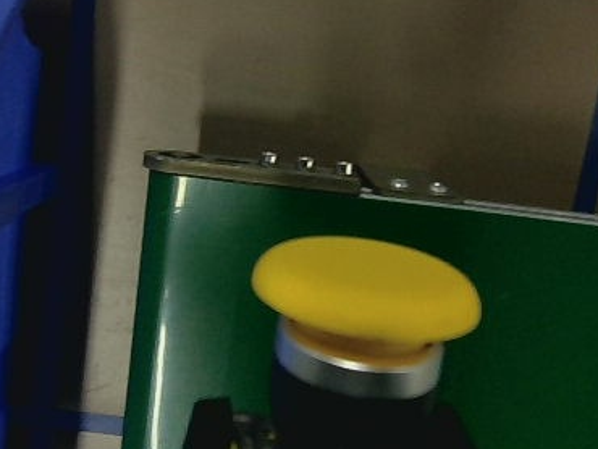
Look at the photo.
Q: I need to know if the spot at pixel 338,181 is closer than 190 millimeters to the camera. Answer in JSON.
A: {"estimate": false}
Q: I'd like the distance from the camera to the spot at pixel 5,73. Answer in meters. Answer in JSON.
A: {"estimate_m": 0.280}
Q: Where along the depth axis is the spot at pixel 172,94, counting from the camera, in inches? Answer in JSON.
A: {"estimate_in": 13.0}
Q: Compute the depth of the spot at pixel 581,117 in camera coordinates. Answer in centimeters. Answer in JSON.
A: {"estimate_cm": 33.6}
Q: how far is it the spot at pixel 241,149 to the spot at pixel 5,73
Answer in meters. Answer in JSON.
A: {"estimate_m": 0.106}
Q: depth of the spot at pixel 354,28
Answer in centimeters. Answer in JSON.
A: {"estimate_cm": 32.6}
